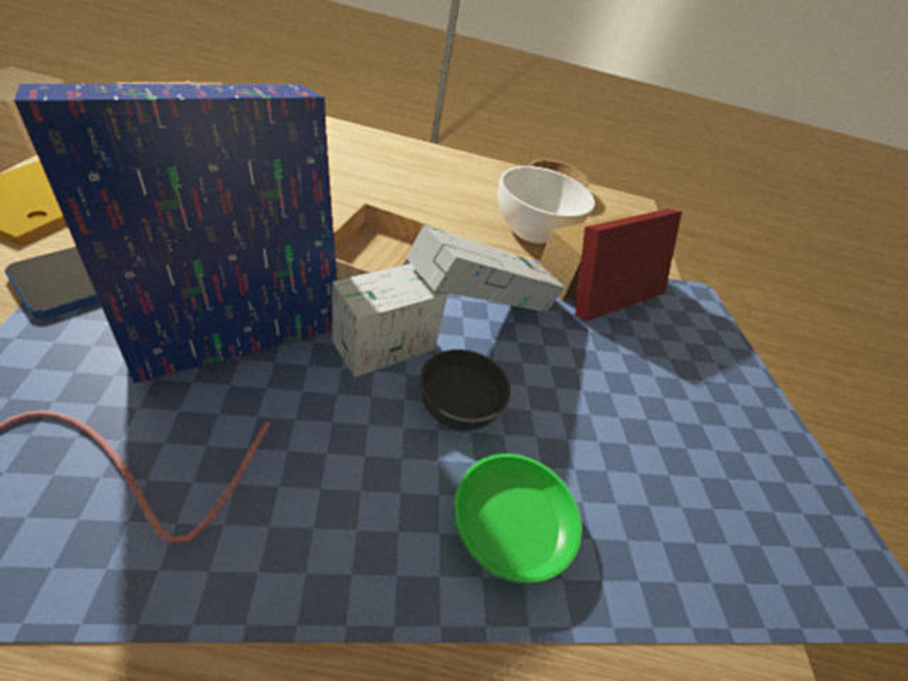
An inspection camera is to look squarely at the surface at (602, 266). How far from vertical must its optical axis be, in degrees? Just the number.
68
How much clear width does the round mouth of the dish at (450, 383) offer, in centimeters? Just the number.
6.6
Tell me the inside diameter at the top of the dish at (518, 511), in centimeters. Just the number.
7.7
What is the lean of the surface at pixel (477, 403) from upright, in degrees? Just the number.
90
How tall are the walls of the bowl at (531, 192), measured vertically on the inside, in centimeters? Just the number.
5.2
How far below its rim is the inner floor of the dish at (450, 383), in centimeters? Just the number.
1.4
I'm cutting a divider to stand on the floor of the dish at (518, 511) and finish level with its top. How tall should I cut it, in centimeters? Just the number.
1.3
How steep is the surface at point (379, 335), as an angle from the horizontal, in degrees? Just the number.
90
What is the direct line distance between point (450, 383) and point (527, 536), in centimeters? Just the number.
12.6
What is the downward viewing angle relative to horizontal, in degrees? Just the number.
44
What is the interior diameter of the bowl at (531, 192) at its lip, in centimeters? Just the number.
10.5
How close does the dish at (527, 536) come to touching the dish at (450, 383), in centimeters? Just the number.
2.7
